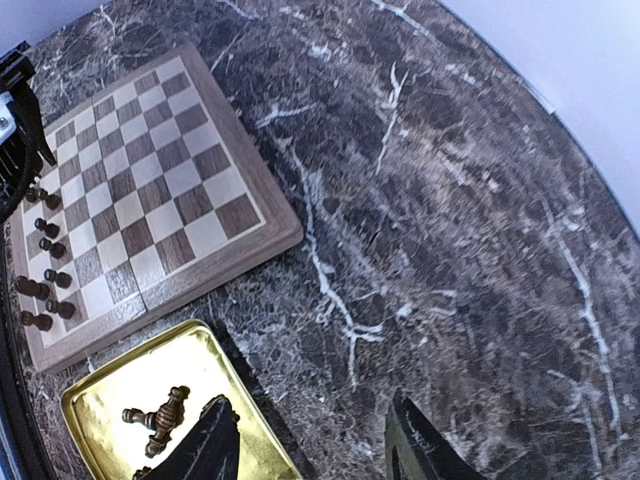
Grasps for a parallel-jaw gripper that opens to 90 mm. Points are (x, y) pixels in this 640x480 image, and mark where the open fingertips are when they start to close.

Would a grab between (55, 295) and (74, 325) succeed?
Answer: Yes

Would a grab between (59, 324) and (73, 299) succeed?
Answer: Yes

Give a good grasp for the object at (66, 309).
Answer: [[57, 296], [72, 323]]

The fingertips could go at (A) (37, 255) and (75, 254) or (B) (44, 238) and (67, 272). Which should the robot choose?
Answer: A

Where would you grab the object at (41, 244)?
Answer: [[48, 265], [65, 232]]

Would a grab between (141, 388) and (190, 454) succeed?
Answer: Yes

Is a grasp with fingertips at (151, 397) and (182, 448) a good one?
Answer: Yes

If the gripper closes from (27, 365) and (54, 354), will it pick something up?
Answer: No

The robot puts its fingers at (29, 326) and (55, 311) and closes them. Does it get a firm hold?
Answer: Yes

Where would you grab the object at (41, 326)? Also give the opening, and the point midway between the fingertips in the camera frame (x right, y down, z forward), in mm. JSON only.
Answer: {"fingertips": [[40, 341], [45, 302]], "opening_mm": 37, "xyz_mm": [-245, 74, 241]}

